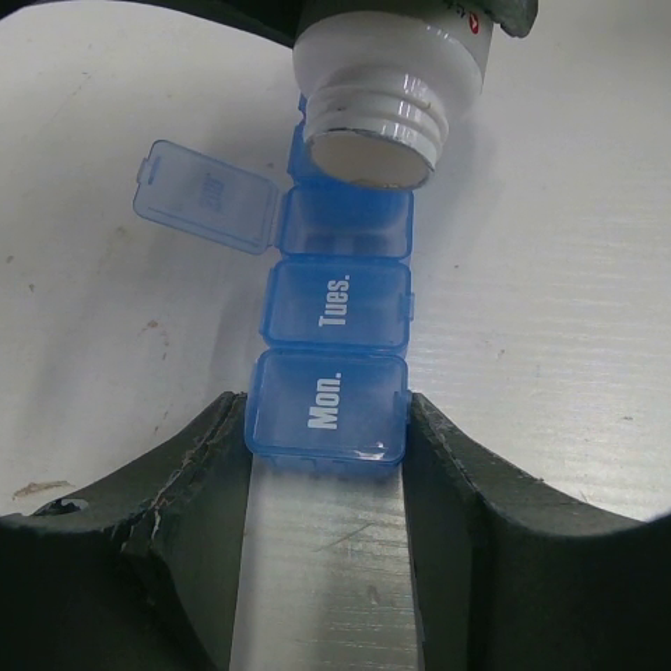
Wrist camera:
Query: How far are the pincers' tips from the blue organizer at (329, 392)?
Result: approx. 1.6 cm
Query: how far do the fingers have to go forward to get to the white bottle
Result: approx. 4.8 cm
Query: Give the lateral move that would center the gripper on the white bottle.
Result: right by 1.4 cm
